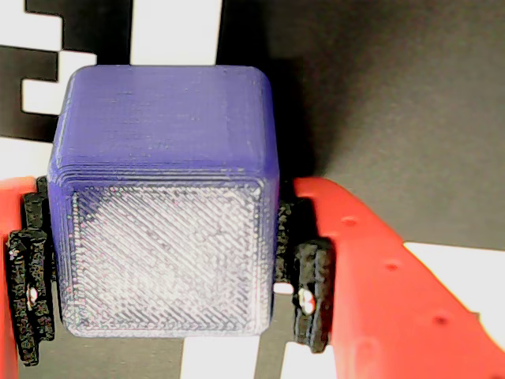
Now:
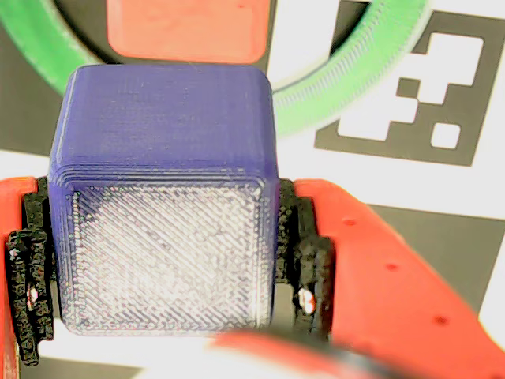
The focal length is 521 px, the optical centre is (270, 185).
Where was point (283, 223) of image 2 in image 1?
moved
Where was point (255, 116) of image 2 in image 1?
moved
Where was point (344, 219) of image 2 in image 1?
moved
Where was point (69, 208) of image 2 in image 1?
moved
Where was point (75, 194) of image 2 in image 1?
moved
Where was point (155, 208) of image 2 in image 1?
moved
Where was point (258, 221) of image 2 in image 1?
moved
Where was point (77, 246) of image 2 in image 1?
moved
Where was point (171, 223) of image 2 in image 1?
moved
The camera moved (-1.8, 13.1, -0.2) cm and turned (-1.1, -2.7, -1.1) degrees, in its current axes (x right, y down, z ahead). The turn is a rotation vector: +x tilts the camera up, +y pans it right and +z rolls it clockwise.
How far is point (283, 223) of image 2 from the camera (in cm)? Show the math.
In image 1: it moved, so can't triangulate
Depth by eye ≈ 12.2 cm
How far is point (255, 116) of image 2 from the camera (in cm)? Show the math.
In image 1: it moved, so can't triangulate
Depth by eye ≈ 11.6 cm
